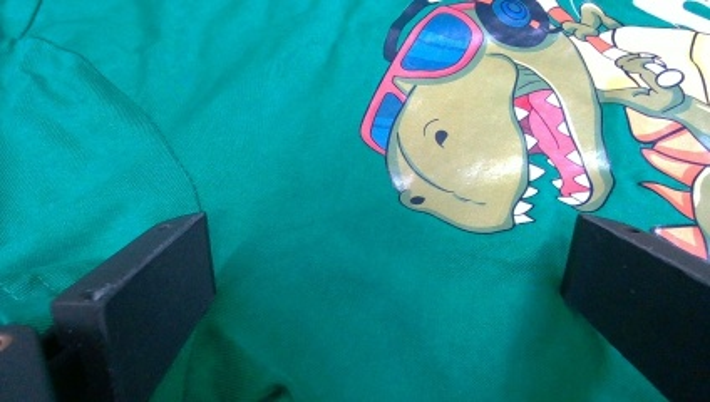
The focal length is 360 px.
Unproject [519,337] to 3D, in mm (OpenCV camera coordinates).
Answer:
(41, 34, 89)

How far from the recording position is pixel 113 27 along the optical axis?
13.9 cm

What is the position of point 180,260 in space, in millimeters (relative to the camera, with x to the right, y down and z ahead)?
(-34, 12, 71)

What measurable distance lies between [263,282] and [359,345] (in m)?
0.03

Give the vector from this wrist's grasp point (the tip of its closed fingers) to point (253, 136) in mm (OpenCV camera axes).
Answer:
(-42, -28, 3)

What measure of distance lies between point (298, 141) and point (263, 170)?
15 millimetres

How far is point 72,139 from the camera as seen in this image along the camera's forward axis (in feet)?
0.37

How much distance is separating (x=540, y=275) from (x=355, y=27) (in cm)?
11.0

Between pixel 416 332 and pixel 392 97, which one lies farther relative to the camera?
pixel 392 97

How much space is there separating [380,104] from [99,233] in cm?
9.2

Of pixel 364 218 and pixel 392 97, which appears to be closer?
pixel 364 218

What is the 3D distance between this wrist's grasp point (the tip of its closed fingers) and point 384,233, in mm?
12

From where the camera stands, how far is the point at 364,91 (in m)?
0.13

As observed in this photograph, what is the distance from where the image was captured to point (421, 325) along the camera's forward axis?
0.09 meters

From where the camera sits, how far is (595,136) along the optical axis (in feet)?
0.38

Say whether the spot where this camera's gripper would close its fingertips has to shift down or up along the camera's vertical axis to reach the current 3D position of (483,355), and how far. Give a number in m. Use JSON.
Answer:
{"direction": "down", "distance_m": 0.030}

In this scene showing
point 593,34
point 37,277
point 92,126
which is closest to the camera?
point 37,277

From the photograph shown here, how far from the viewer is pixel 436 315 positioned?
0.09 m

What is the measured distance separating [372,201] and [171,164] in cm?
6.2

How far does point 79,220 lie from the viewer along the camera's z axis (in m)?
0.10

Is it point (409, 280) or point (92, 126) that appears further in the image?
point (92, 126)

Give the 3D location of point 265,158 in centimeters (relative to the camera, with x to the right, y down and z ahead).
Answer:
(-2.8, -1.3, 11.3)

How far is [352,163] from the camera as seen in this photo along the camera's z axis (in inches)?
4.42

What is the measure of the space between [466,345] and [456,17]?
0.12 metres

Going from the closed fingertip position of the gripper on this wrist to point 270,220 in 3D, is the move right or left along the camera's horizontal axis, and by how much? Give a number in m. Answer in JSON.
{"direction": "left", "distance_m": 0.034}

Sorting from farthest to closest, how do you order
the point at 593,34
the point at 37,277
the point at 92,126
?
the point at 593,34 → the point at 92,126 → the point at 37,277

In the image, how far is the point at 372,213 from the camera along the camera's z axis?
10.5 cm
